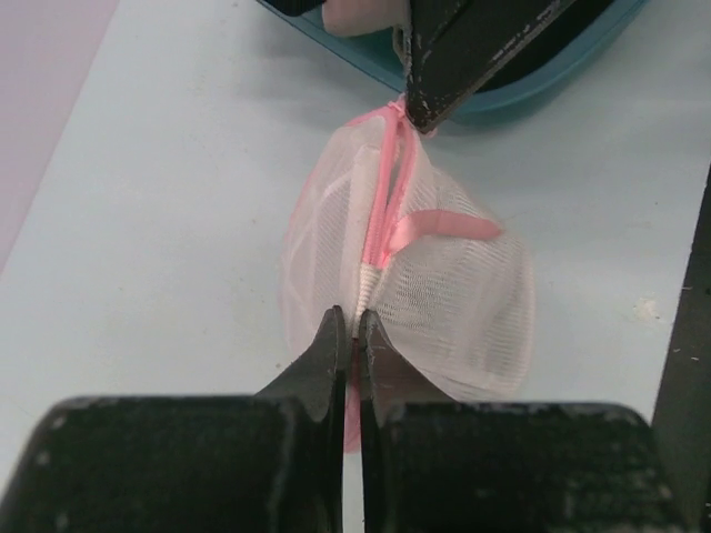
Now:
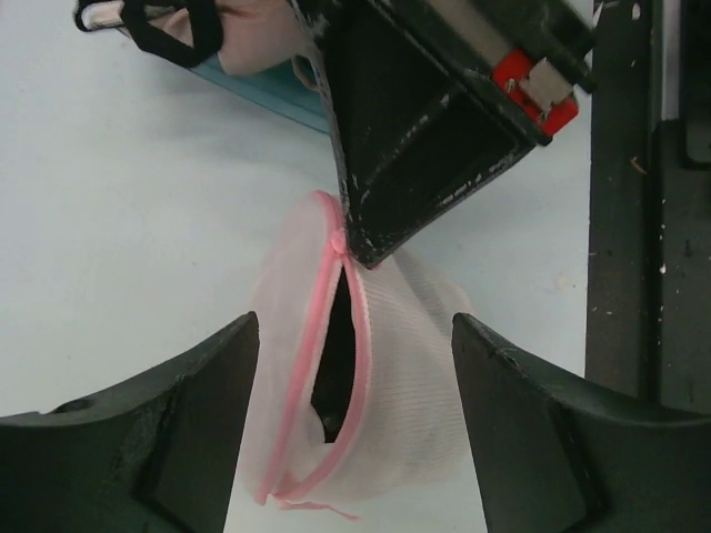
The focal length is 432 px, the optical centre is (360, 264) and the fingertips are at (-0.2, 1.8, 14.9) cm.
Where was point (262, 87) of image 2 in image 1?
[358, 49]
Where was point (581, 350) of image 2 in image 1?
[653, 392]
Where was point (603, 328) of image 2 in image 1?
[684, 373]
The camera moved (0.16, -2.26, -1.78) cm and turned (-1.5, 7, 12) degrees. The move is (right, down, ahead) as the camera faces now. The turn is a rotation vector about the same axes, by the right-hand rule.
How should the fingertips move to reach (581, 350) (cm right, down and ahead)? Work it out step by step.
Same point in image 1: (653, 392)
Lens distortion: small
Without the rotation = (653, 392) rotated by (1.5, -7, -12) degrees = (597, 318)
Disparity in y = 318 - 350 = -32 px
Pixels from centre = 318 - 264 = 54 px
Depth = (focal length * move down - pixels from centre * move ahead) / disparity = (432 * (-2.26) - 54 * (-1.78)) / (-32) = (-976.32 - (-96.12)) / (-32) = -880.2 / (-32) = 27.5 cm
Right of the camera ≈ 14.2 cm
Down from the camera ≈ 5.6 cm
From the fingertips = (right, down, depth) - fingertips = (14.2, 5.6, 27.5) - (-0.2, 1.8, 14.9) = (14.4, 3.8, 12.6) cm
Between the fingers? no
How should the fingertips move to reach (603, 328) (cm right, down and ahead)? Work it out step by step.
Same point in image 1: (684, 373)
Lens distortion: small
Without the rotation = (684, 373) rotated by (1.5, -7, -12) degrees = (620, 294)
Disparity in y = 294 - 328 = -34 px
Pixels from centre = 294 - 264 = 30 px
Depth = (focal length * move down - pixels from centre * move ahead) / disparity = (432 * (-2.26) - 30 * (-1.78)) / (-34) = (-976.32 - (-53.4)) / (-34) = -922.92 / (-34) = 27.1 cm
Right of the camera ≈ 15.4 cm
Down from the camera ≈ 4.1 cm
From the fingertips = (right, down, depth) - fingertips = (15.4, 4.1, 27.1) - (-0.2, 1.8, 14.9) = (15.6, 2.3, 12.2) cm
Between the fingers? no
